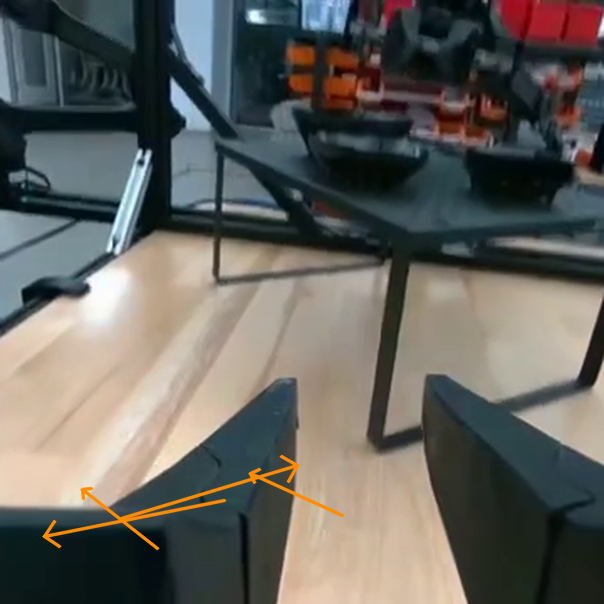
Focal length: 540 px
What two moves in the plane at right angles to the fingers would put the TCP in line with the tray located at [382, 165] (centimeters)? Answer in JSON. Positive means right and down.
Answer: {"right_cm": 4.8, "down_cm": -1.2}
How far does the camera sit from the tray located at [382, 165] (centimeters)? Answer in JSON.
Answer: {"value_cm": 39.7}
